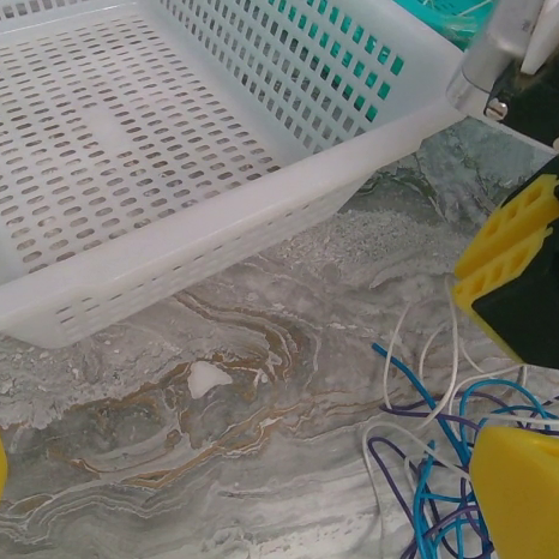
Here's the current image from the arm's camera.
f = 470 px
Question: If the robot picked up the white basket at pixel x=25, y=126, which horizontal direction would it need to carry it to reach the teal basket at pixel x=457, y=18?
Answer: right

Question: Direction in the image for moving the teal basket at pixel x=457, y=18 to the white basket at pixel x=25, y=126? Answer up or down.
Answer: down

